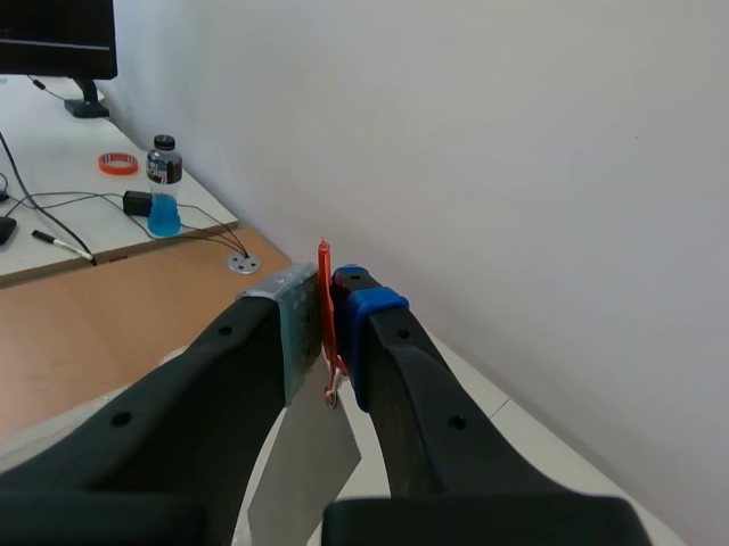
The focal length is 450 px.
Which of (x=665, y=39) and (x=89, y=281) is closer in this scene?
(x=665, y=39)

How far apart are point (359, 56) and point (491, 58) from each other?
9.65 inches

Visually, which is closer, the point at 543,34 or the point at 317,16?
the point at 543,34

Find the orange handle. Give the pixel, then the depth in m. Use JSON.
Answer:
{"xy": [322, 274], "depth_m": 0.123}

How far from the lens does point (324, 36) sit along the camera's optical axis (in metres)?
0.789

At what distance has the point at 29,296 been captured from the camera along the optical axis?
0.786 metres

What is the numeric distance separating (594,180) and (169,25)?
1.067 m

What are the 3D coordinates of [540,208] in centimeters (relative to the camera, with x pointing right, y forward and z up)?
(23.8, 62.6, 8.7)

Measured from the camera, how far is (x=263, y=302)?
0.329ft

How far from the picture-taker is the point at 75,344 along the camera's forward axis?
0.738m

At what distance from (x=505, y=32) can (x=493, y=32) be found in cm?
1.7

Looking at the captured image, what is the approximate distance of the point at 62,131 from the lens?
1.232 metres

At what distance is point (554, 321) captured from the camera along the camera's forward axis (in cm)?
66.4

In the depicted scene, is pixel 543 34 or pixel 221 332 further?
pixel 543 34

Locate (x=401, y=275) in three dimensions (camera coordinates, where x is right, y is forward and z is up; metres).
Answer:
(0.057, 0.842, -0.010)

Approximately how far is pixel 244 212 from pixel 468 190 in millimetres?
647

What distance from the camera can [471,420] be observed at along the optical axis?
0.218ft

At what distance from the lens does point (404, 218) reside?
79.6 centimetres
